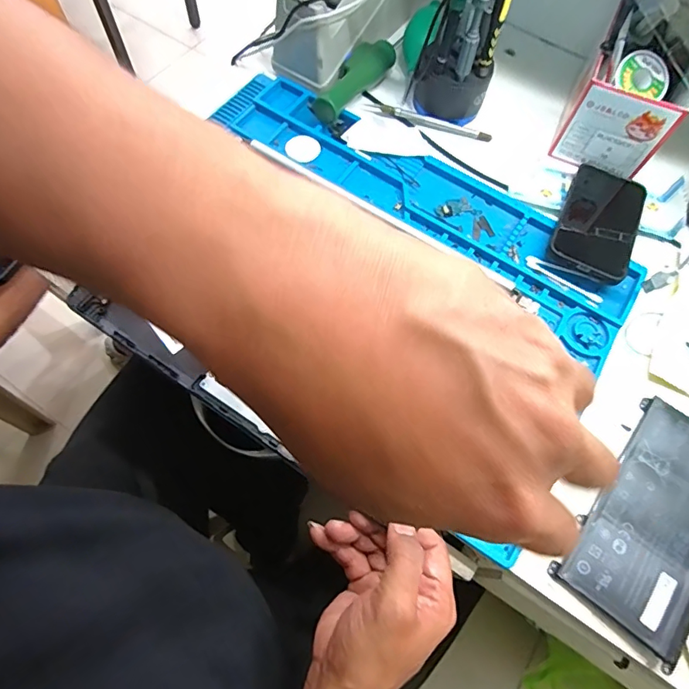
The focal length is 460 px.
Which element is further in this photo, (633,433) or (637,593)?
(633,433)

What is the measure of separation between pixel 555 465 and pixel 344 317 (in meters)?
0.07

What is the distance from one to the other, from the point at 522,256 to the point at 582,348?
4.26 inches

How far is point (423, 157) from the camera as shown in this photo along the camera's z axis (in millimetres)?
499

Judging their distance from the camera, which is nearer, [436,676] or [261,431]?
[261,431]

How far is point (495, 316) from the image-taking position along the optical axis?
0.13 meters

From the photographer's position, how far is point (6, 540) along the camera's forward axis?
9.58 inches

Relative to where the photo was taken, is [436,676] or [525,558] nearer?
[525,558]

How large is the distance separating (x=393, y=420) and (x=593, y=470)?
74mm

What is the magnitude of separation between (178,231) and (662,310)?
0.48 metres

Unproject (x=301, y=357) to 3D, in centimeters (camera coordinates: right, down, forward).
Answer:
(-1.1, 0.3, 11.4)

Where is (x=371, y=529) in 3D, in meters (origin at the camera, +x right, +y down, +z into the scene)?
(0.021, 0.144, 0.358)

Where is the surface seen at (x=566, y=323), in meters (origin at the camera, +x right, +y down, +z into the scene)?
(0.207, -0.019, 0.429)

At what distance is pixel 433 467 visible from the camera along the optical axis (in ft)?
0.40

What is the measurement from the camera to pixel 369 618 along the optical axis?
0.29 meters

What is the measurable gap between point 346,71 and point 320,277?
1.621 feet

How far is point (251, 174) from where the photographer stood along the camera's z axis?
0.12 metres

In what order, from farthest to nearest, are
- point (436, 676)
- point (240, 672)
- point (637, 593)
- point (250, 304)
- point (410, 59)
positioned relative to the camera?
point (436, 676), point (410, 59), point (637, 593), point (240, 672), point (250, 304)

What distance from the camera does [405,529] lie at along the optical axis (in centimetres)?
32.8

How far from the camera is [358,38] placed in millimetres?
527

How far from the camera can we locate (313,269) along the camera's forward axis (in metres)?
0.11

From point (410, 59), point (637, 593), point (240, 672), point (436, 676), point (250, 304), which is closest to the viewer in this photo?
point (250, 304)

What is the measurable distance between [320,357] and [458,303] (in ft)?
0.13
